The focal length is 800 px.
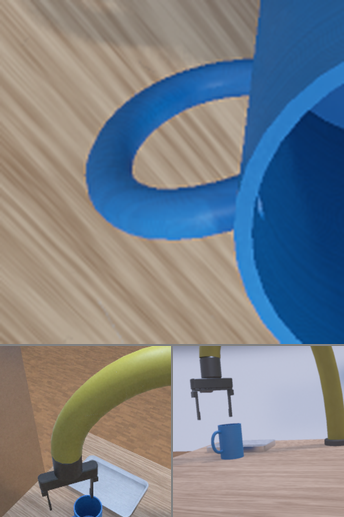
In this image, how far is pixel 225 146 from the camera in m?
0.246

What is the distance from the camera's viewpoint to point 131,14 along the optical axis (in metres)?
0.228

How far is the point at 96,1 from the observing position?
8.97 inches

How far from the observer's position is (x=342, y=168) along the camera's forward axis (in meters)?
0.211

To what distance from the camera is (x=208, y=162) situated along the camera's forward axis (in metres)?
0.249
